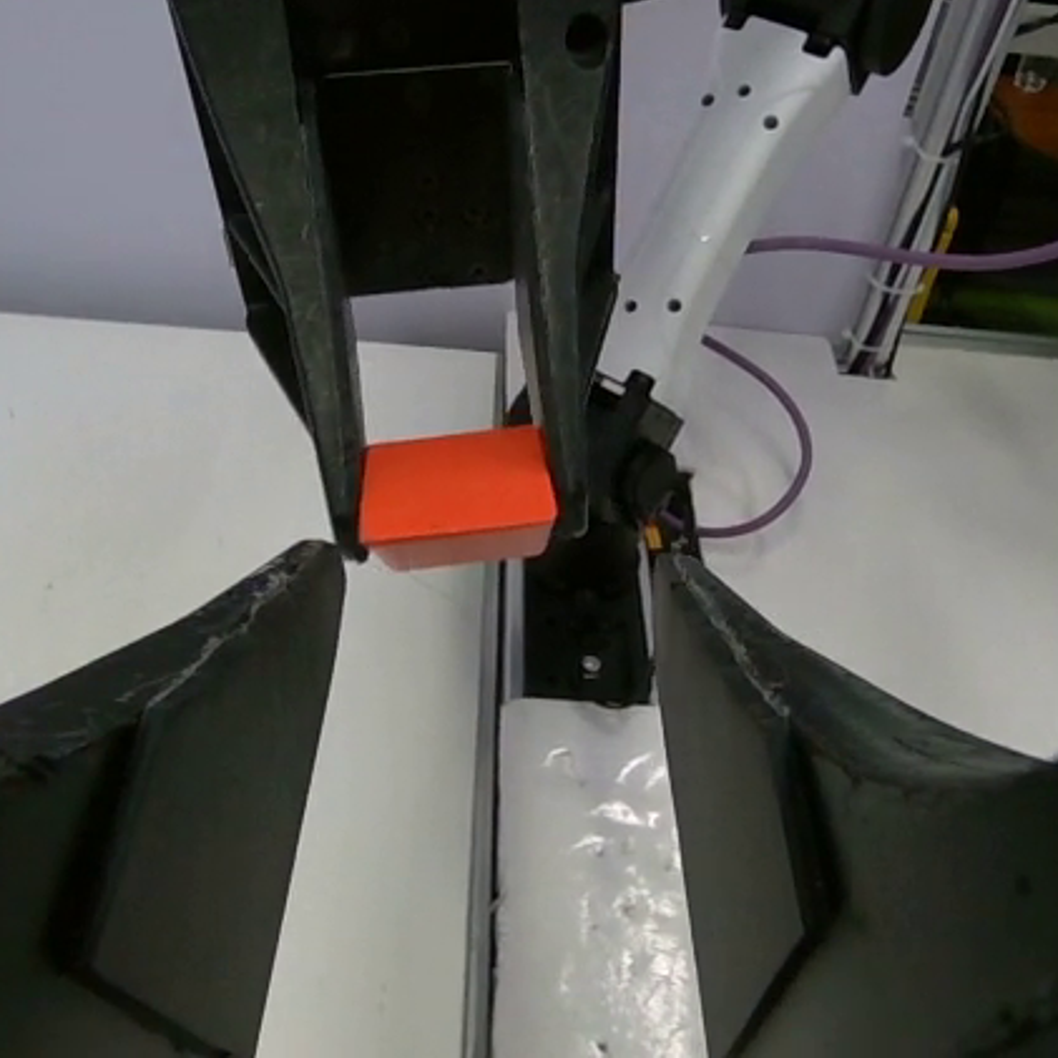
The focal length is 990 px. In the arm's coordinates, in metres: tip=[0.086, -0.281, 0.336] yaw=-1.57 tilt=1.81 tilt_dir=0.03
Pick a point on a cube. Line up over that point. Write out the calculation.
Cube: at (458, 498)
Going straight down, the gripper lands at: (490, 574)
Error right in the picture ≈ -0.006 m
Error up in the picture ≈ 0.009 m
Picture right, in the arm's axes = (cos(yaw), sin(yaw)) = (cos(-1.57), sin(-1.57)) = (0.001, -1.000)
Picture up, in the arm's axes = (-sin(yaw), cos(yaw)) = (1.000, 0.001)
Move = error right × picture right + error up × picture up = -0.006 × (0.001, -1.000) + 0.009 × (1.000, 0.001) = (0.009, 0.006) m
Goal = tip + move = (0.086, -0.281) + (0.009, 0.006) = (0.095, -0.275) m
Length of the move = √(0.009² + 0.006²) = 0.011 m
Lined up before moving (within 0.02 m)? 0.011 < 0.02, so yes
